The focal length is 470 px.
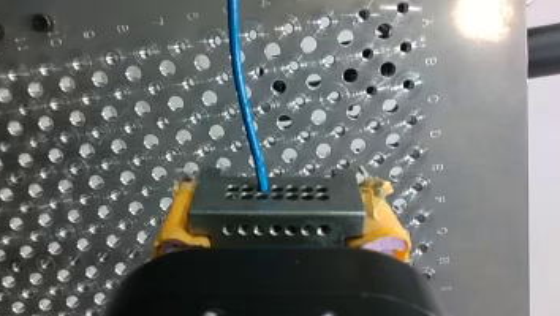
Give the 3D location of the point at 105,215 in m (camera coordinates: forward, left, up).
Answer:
(0.299, 0.110, -0.036)

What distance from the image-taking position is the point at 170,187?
292mm

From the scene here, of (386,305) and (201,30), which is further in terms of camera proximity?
(201,30)

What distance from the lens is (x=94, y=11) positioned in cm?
26.8

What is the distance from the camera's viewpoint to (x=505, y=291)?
0.306m

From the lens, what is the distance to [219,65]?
27.2 centimetres

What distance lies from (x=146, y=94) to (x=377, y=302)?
23.0 cm

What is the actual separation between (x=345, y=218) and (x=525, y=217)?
22.5 cm

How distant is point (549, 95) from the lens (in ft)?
0.998

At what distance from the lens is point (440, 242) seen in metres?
0.298

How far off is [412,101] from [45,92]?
0.214 m

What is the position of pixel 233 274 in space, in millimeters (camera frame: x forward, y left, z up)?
(81, 8, -20)

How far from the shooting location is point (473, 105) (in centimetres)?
27.7

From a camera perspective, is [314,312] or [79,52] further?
[79,52]

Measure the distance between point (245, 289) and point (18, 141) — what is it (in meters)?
0.263

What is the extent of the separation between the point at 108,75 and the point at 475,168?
0.223 meters

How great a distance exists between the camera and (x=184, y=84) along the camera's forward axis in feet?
0.905

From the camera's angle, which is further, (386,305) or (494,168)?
(494,168)

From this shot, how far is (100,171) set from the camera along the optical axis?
0.291 metres

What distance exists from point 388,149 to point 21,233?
238 millimetres

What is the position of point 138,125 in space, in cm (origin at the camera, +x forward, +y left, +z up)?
(28.2, 8.4, 1.9)
